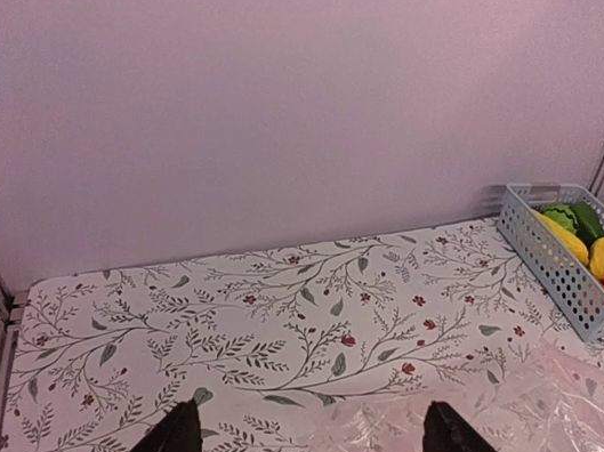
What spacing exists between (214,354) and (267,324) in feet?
0.235

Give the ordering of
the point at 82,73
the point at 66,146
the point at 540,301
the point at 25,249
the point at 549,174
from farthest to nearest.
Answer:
the point at 549,174 > the point at 540,301 > the point at 25,249 > the point at 66,146 > the point at 82,73

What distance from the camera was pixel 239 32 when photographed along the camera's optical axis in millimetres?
368

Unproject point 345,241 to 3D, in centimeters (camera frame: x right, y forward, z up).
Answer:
(6.3, 56.4, -2.2)

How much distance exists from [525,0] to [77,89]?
1.950 ft

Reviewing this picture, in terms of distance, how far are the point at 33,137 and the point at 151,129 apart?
0.137 meters

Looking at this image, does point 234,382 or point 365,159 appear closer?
point 234,382

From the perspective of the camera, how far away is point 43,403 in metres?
0.313

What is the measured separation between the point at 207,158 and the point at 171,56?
0.417 ft

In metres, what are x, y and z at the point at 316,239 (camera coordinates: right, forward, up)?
(0.022, 0.569, -0.019)

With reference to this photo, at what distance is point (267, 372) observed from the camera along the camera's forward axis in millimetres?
382

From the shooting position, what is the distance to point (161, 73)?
366mm

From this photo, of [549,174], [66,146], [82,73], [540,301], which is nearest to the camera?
[82,73]

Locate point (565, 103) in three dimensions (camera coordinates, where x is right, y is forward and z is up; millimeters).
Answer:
(485, 582, 227)

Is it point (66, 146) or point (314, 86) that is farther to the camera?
point (314, 86)

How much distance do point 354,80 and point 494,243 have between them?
35.6 cm

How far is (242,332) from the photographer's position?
422 millimetres

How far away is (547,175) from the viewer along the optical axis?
0.679 meters

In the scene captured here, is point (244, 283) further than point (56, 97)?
Yes

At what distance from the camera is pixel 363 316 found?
45.1 cm

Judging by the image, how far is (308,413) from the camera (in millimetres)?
347

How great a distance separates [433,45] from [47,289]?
23.43 inches

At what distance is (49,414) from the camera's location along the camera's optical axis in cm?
30.5
